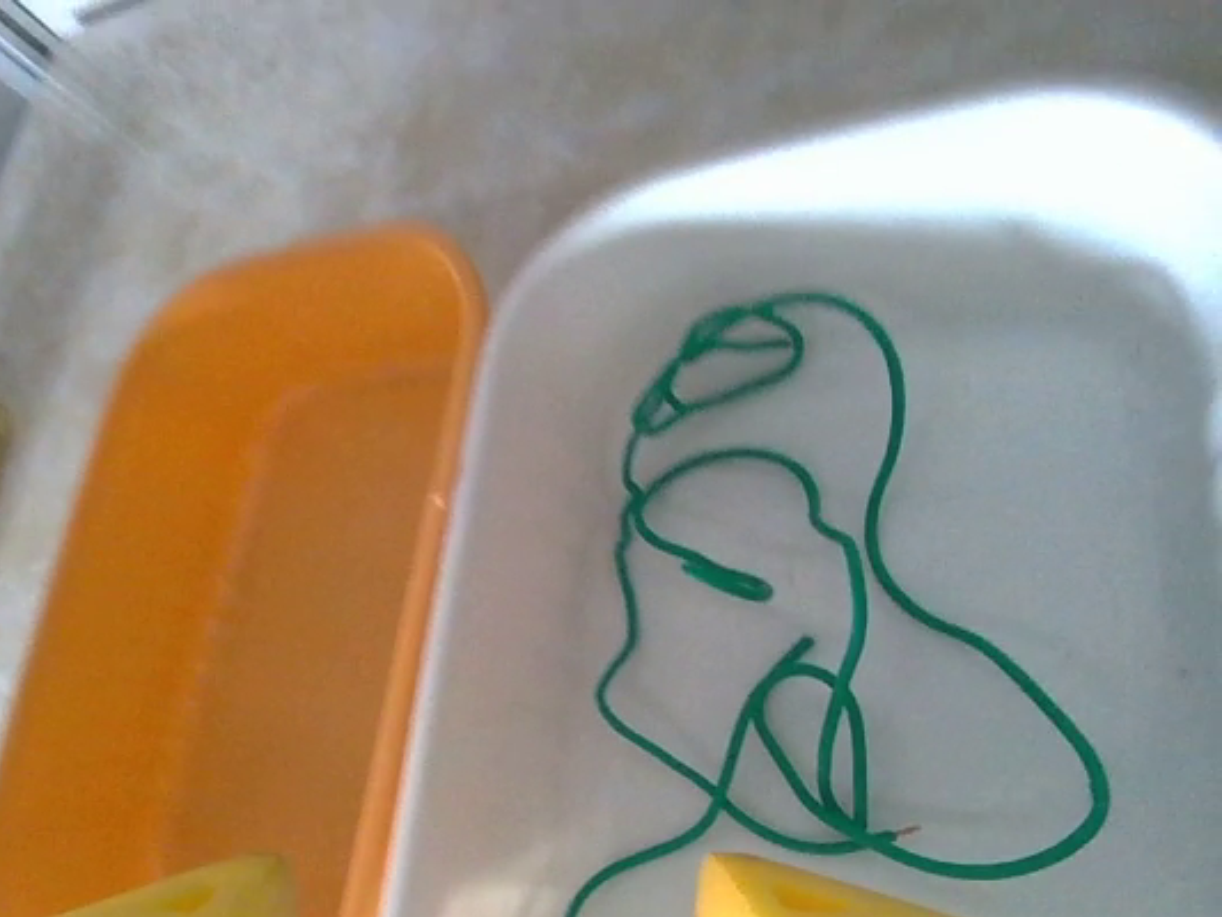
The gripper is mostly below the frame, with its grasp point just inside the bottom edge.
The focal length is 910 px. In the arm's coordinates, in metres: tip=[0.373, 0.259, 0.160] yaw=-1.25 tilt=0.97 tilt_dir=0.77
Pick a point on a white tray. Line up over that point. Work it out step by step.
White tray: at (1039, 207)
Going straight down, the gripper lands at: (829, 914)
Offset right in the picture: about 0.074 m
Offset up in the picture: about 0.139 m
Picture right, in the arm's axes = (cos(yaw), sin(yaw)) = (cos(-1.25), sin(-1.25)) = (0.315, -0.949)
Picture up, in the arm's axes = (-sin(yaw), cos(yaw)) = (0.949, 0.315)
Move = offset right * picture right + offset up * picture up = 0.074 * (0.315, -0.949) + 0.139 * (0.949, 0.315) = (0.155, -0.026) m
New position = tip + move = (0.373, 0.259) + (0.155, -0.026) = (0.528, 0.233) m
Length of the move = sqrt(0.155^2 + (-0.026)^2) = 0.157 m
Already lined up (within 0.02 m)? 0.157 >= 0.02, so no
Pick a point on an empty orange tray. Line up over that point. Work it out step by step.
Empty orange tray: at (99, 757)
Going straight down, the gripper lands at: (829, 914)
Offset right in the picture: about -0.231 m
Offset up in the picture: about 0.053 m
Picture right, in the arm's axes = (cos(yaw), sin(yaw)) = (cos(-1.25), sin(-1.25)) = (0.315, -0.949)
Picture up, in the arm's axes = (-sin(yaw), cos(yaw)) = (0.949, 0.315)
Move = offset right * picture right + offset up * picture up = -0.231 * (0.315, -0.949) + 0.053 * (0.949, 0.315) = (-0.022, 0.236) m
New position = tip + move = (0.373, 0.259) + (-0.022, 0.236) = (0.351, 0.495) m
Length of the move = sqrt((-0.022)^2 + 0.236^2) = 0.237 m
Already lined up (within 0.02 m)? 0.237 >= 0.02, so no
